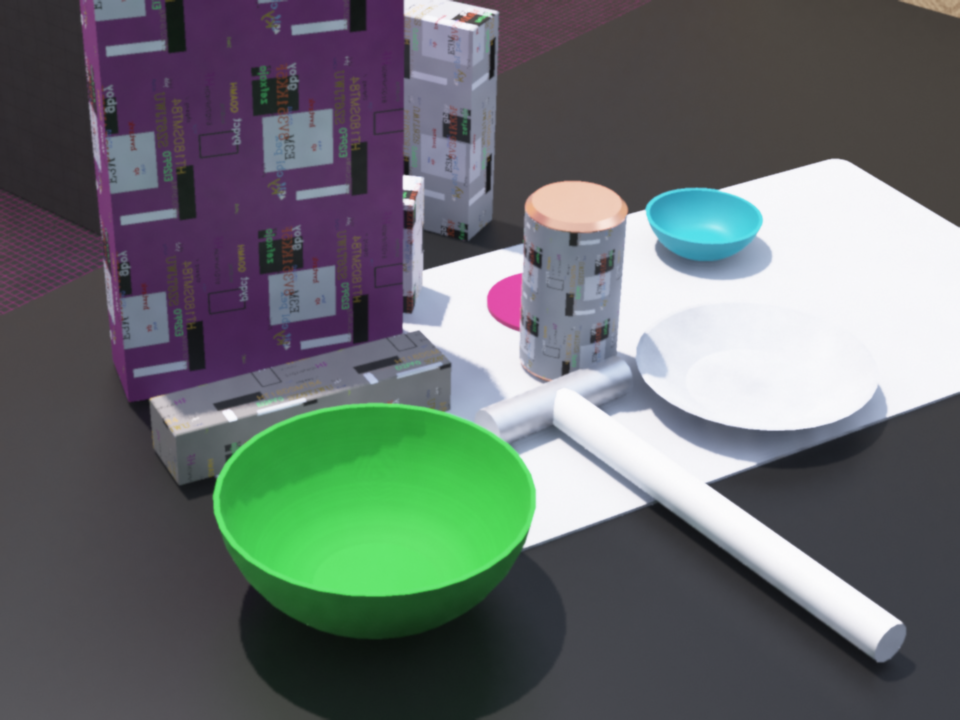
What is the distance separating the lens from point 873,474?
3.888 ft

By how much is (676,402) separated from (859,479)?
4.87 inches

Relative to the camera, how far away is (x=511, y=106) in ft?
5.359

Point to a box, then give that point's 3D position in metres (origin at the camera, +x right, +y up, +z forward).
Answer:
(451, 111), at (-0.021, 0.181, 1.376)

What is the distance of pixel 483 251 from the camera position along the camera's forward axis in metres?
1.415

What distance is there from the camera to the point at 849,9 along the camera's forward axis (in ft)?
6.048

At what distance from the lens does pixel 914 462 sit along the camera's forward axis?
119.7 centimetres

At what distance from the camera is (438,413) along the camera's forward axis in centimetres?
110.6

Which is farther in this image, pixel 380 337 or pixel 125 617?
pixel 380 337

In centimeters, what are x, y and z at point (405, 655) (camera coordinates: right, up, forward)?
(-4.1, -16.1, 103.0)

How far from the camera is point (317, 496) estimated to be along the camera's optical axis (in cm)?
110.8

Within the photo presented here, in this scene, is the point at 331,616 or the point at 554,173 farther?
the point at 554,173

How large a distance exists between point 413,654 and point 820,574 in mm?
231

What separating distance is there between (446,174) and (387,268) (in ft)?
0.604

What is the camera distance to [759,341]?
1298mm

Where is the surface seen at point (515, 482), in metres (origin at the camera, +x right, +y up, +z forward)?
(0.020, -0.069, 1.071)

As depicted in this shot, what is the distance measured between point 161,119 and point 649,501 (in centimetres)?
37.4
